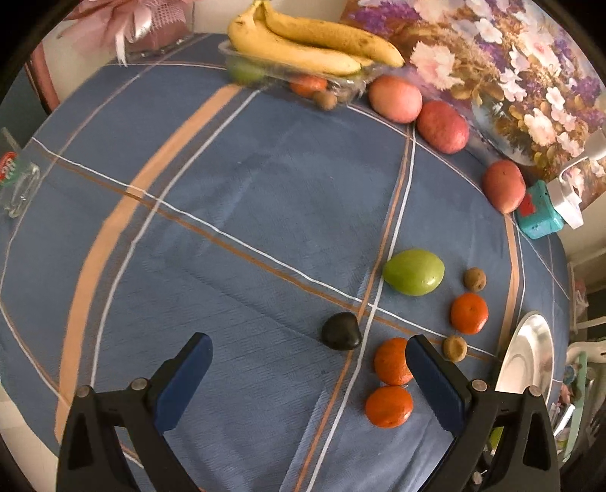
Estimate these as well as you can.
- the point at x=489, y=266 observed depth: 8.4 inches
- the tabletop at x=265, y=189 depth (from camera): 7.1 inches
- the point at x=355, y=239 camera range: 7.3 inches
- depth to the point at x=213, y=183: 6.8 inches
